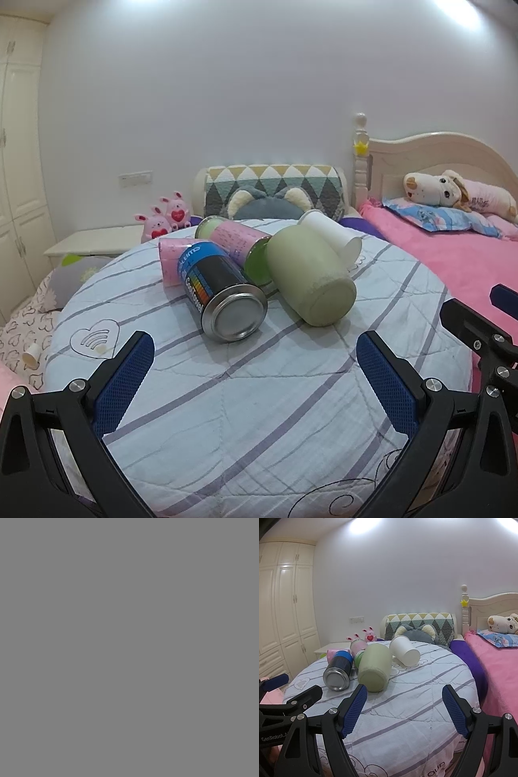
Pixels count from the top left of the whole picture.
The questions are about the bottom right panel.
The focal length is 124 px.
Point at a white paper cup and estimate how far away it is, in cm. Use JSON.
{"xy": [404, 650], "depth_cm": 32.4}
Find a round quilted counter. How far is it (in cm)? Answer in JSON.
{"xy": [416, 707], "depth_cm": 19.3}
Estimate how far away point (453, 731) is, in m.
0.144
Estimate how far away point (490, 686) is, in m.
0.473
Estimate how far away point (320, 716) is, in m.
0.066
